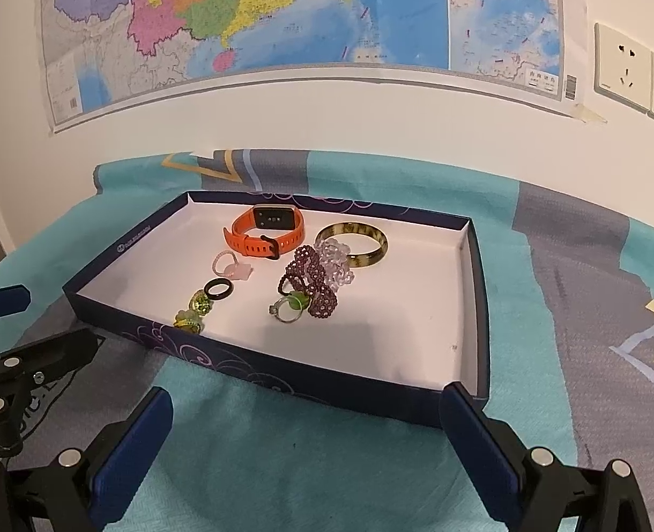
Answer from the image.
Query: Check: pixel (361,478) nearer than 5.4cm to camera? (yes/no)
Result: No
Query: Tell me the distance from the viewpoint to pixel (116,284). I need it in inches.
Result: Approx. 9.6in
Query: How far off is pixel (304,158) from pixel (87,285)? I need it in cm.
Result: Approx. 28.4cm
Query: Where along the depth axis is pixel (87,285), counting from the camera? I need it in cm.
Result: Approx. 22.2cm
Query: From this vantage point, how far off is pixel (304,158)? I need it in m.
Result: Approx. 0.393m
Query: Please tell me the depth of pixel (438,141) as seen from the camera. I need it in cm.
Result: Approx. 34.9cm
